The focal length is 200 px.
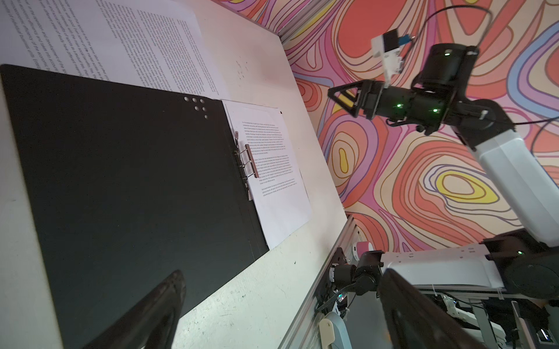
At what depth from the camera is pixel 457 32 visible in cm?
52.8

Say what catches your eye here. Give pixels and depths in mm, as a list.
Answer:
- clip [247, 158]: 424 mm

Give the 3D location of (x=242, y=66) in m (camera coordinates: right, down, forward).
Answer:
(-0.100, -0.251, 0.502)

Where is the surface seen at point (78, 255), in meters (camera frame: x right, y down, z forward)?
(-0.207, 0.081, 0.199)

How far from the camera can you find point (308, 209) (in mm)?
558

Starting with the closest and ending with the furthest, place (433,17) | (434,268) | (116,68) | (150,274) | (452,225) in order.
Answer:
(150,274)
(116,68)
(434,268)
(433,17)
(452,225)

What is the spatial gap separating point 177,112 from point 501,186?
557mm

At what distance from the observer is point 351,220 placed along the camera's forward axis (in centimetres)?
78.3

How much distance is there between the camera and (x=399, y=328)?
82mm

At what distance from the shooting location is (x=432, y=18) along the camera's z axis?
547 mm

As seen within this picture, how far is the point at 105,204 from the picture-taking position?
0.739 ft

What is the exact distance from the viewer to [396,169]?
681 mm

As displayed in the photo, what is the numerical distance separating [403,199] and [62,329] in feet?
2.671

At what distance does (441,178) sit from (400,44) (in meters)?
0.456

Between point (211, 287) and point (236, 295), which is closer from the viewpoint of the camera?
point (211, 287)

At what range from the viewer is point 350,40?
67.1cm

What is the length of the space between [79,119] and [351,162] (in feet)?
2.416

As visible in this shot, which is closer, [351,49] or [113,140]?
[113,140]
